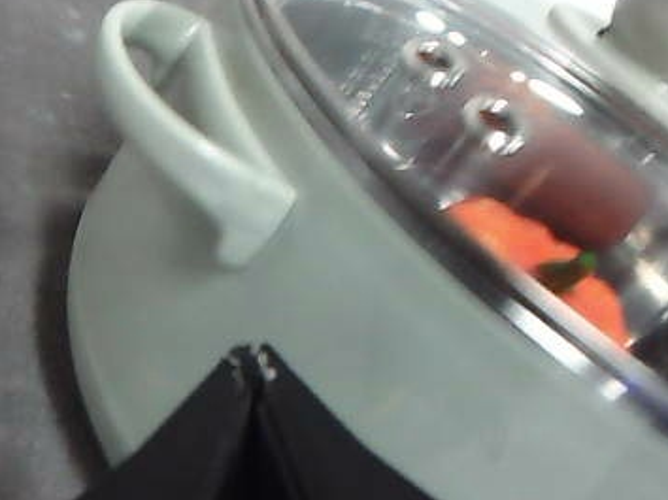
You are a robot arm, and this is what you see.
- The lid @ 604,208: still ahead of the fingertips after they advance 40 centimetres in the direction they face? (yes/no)
- No.
- Where's the lid @ 604,208 relative to the claw, left or right?
- Right.
